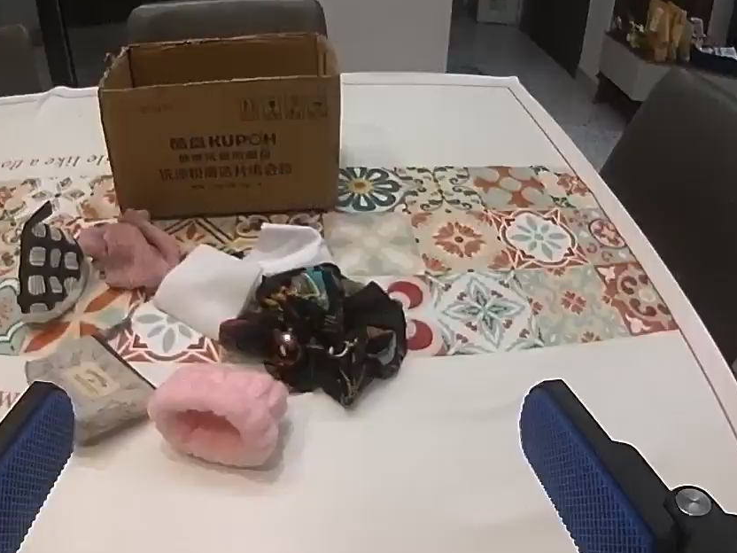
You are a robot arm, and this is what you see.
Would you advise leaving a smaller empty area for the brown cardboard box located at (207, 125) than for the white cloth located at (207, 289) on a desk? Format: JSON
Answer:
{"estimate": "no"}
Which item needs only a narrow doorway for the arm to carry it through, the white cloth located at (207, 289) or the brown cardboard box located at (207, 125)? Format: JSON
Answer:
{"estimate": "the white cloth"}
To get the white cloth located at (207, 289) out of the picture by the shortest sideways route, do I slide it left or right? Format: JSON
Answer:
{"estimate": "left"}
